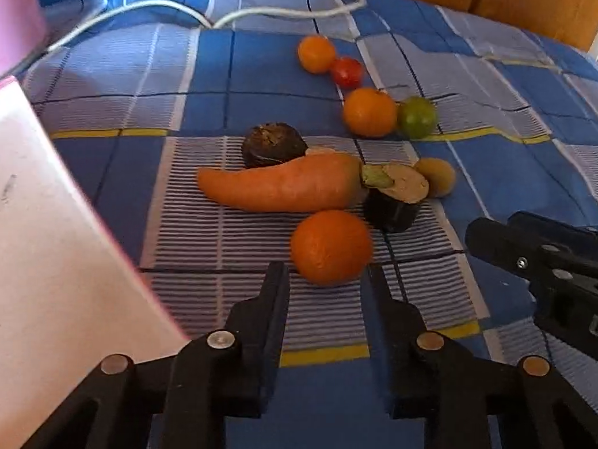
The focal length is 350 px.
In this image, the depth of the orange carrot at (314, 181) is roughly seventeen centimetres.
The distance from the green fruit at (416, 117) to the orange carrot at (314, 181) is thirteen centimetres.
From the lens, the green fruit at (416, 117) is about twenty-six centimetres away.
